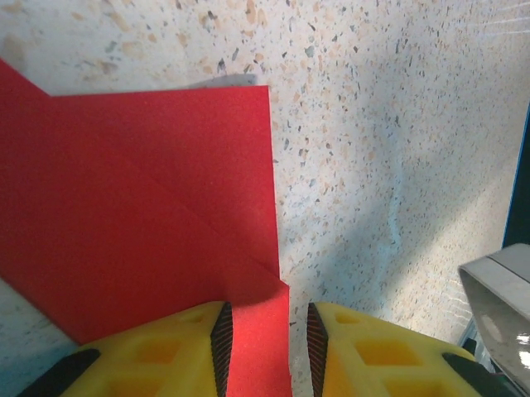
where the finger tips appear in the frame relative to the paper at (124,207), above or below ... Below.
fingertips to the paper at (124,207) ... Left: 3 centimetres, up: 4 centimetres, back: 1 centimetre.
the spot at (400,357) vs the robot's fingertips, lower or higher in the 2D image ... Lower.
